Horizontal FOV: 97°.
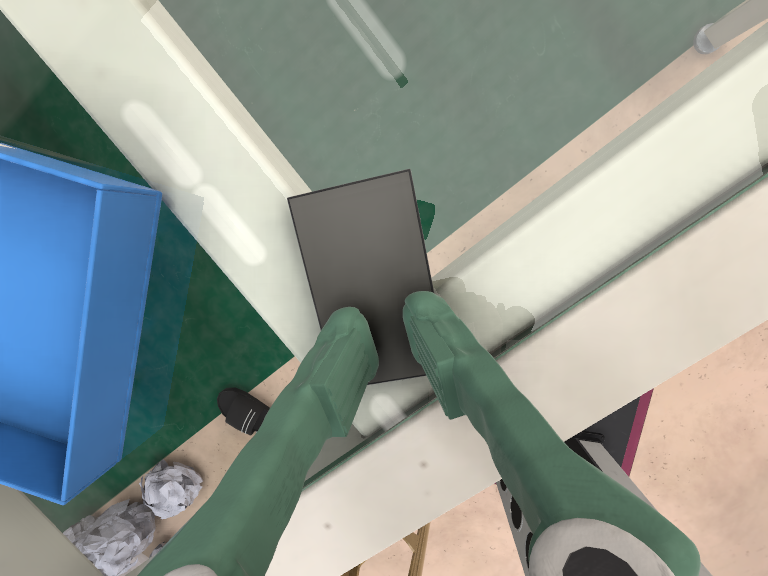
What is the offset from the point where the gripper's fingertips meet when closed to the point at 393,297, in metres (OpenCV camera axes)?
(0.001, -0.013, 0.001)

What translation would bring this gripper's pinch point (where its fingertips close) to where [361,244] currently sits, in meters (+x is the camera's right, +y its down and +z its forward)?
(-0.011, -0.034, -0.002)

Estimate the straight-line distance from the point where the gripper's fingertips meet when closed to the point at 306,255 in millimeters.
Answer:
45

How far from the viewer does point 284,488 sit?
0.268 ft

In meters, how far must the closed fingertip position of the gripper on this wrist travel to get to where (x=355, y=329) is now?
0.018

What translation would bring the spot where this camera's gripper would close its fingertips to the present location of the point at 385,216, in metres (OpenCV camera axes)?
(-0.002, -0.045, -0.005)

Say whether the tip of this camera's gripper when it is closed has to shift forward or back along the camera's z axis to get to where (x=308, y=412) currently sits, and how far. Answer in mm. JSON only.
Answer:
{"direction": "back", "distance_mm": 39}

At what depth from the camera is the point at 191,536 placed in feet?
0.218

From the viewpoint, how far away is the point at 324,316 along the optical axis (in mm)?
140

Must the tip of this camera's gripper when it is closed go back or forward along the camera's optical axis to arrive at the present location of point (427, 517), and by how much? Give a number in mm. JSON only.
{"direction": "forward", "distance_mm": 20}

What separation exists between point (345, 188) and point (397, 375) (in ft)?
0.256

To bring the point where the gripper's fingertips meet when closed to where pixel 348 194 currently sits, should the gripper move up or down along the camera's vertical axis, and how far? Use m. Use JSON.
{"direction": "up", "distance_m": 0.053}

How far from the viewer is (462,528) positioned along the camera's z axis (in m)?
1.046

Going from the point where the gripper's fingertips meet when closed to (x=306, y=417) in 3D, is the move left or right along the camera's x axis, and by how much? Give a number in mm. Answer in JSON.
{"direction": "left", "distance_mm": 24}

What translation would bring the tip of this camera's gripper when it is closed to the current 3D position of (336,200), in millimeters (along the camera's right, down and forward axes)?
(-21, -51, -4)

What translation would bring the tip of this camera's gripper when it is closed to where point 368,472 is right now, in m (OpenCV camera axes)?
(-0.010, 0.066, 0.019)

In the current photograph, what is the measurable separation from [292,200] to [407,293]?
58mm

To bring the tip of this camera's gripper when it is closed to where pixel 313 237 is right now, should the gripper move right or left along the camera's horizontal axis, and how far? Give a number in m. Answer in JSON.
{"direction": "left", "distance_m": 0.030}

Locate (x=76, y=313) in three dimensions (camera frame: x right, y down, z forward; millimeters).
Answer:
(-135, 11, 149)

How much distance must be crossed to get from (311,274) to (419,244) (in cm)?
4.5
